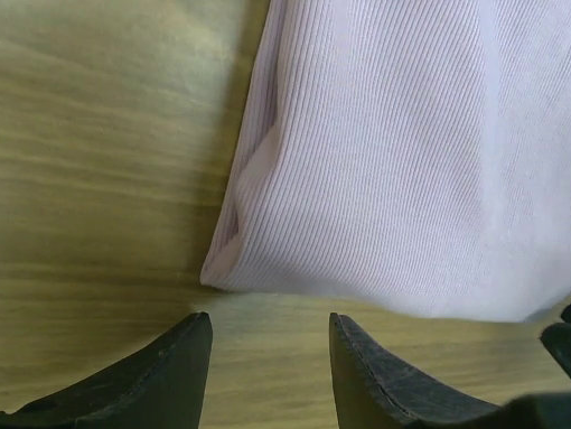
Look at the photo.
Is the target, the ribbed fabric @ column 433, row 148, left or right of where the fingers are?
Right
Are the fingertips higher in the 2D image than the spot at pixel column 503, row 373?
Yes
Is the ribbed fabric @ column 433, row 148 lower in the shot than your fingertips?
No
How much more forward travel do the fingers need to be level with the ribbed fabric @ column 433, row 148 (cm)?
4.3 centimetres
